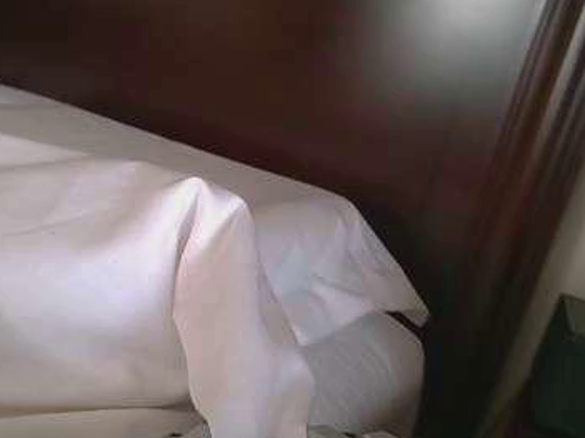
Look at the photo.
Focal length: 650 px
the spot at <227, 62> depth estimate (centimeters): 75.1
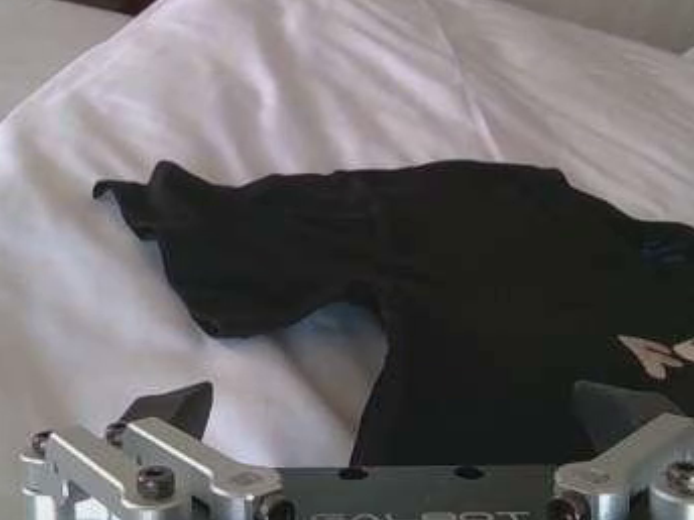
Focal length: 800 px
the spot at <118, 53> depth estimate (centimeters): 78.3
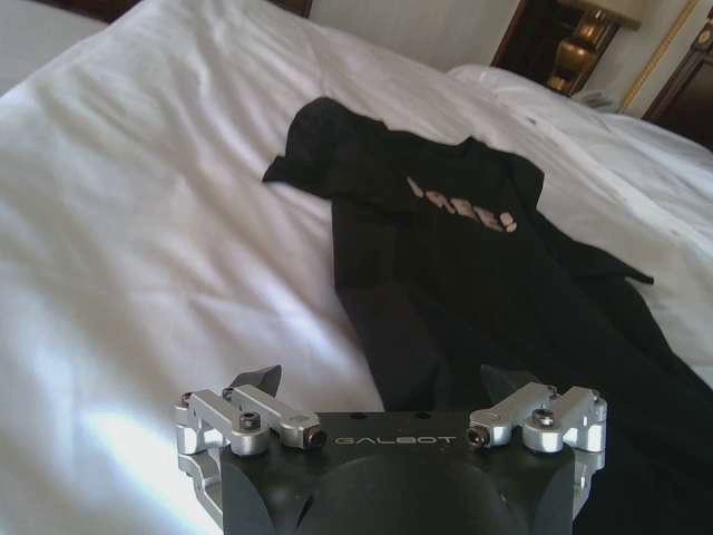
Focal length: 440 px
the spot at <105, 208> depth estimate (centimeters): 32.4
